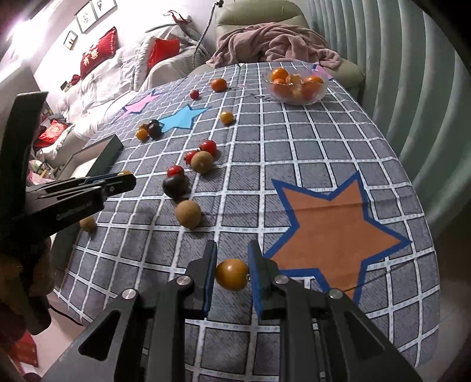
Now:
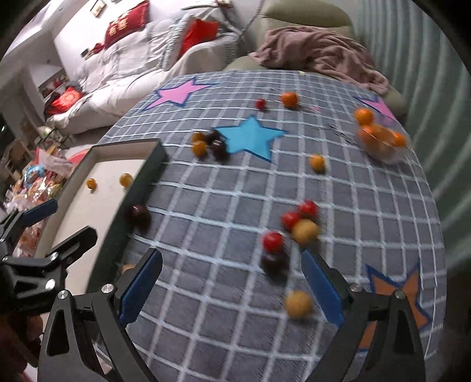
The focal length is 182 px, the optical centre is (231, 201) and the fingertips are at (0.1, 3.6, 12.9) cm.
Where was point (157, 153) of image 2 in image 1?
[113, 144]
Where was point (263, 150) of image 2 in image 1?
[188, 124]
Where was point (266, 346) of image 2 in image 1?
[167, 261]
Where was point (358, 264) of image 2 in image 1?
[261, 179]
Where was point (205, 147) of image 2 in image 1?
[146, 133]
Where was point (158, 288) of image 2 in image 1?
[102, 228]
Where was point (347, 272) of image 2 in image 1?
[248, 187]
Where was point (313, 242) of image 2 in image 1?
[214, 171]
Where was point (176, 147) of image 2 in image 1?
[130, 140]
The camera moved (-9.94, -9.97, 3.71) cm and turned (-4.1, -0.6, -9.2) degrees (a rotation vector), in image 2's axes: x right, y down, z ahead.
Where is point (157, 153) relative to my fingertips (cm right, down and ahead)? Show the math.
In image 1: (113, 144)
Lens distortion: too large to triangulate
Depth ~ 25.9 cm
Right of the camera ~ -11.4 cm
Down from the camera ~ -7.4 cm
Offset = (right, down, depth) - fingertips = (-11.4, -7.4, 25.9) - (0.1, 3.6, 12.9) = (-11.5, -11.0, 13.0) cm
Between the fingers? no
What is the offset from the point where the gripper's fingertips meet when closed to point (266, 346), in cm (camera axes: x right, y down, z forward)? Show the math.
In image 1: (167, 261)
Lens distortion: too large to triangulate
Depth ~ 12.5 cm
Right of the camera ~ 3.3 cm
Down from the camera ~ 13.5 cm
Offset = (right, down, depth) - fingertips = (3.3, 13.5, 12.5) - (0.1, 3.6, 12.9) = (3.2, 9.9, -0.4) cm
Between the fingers? no
